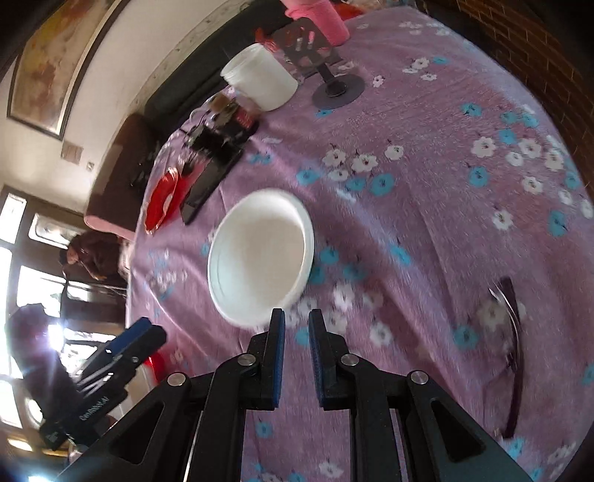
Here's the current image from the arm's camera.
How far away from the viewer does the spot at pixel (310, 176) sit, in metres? I'd estimate 0.238 metres.
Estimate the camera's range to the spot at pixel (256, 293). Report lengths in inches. Close to 9.4 inches.
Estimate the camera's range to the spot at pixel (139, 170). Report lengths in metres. 1.203 metres.
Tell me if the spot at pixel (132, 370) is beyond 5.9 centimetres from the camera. Yep.
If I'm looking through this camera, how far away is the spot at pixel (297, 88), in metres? 0.305 metres, roughly.
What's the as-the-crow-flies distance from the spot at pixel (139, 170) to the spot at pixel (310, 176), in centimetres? Somewhere around 151.0 centimetres.
